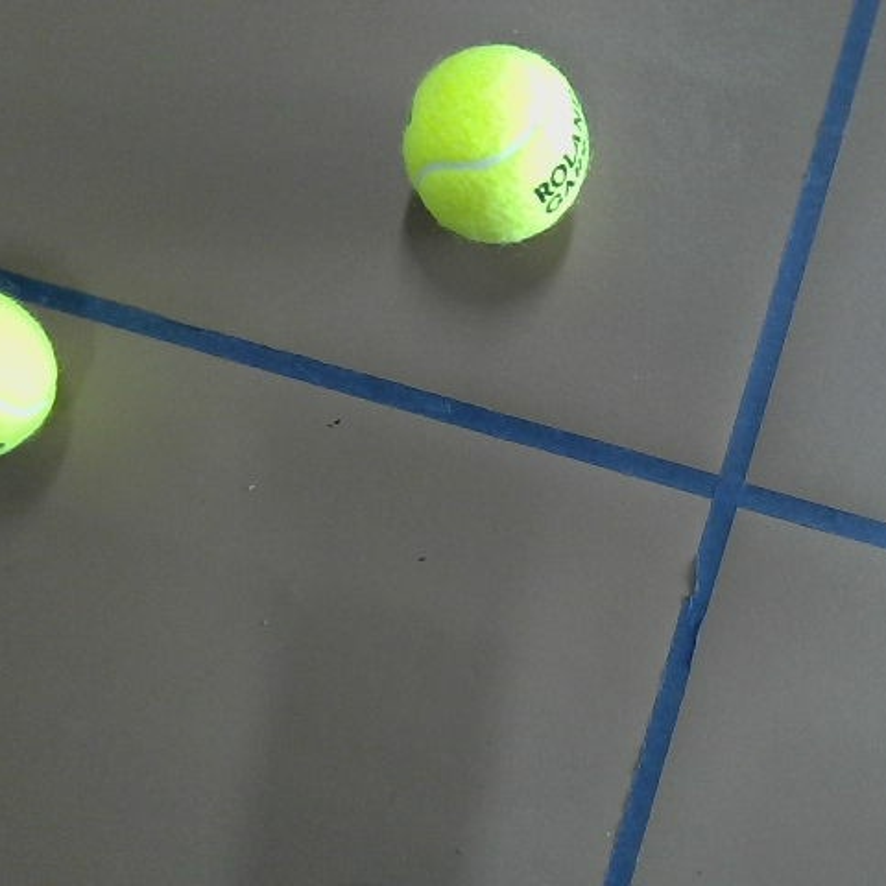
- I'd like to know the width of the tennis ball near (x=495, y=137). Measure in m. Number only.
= 0.065
